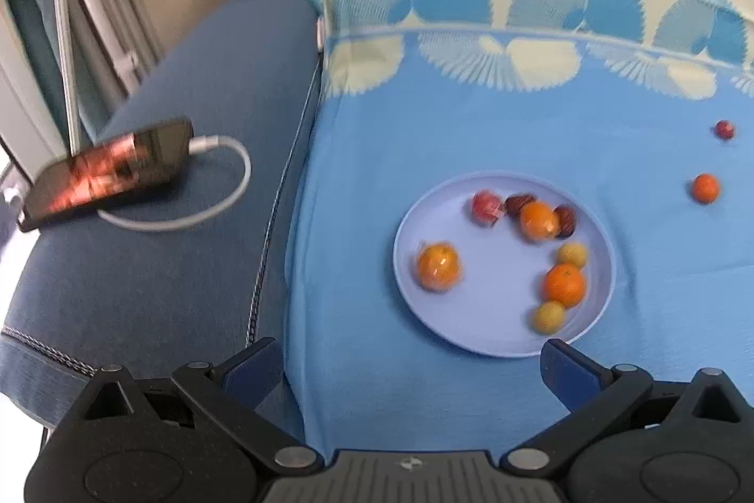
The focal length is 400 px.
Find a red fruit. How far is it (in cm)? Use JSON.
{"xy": [486, 205], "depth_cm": 38.1}
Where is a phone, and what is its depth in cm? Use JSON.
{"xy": [122, 169], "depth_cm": 22.5}
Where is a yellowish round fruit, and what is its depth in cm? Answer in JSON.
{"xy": [548, 318], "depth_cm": 30.6}
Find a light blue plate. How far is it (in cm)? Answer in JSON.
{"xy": [483, 314], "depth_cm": 33.3}
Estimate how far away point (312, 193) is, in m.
0.42
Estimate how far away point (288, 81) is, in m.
0.44
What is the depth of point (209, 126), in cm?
30.0
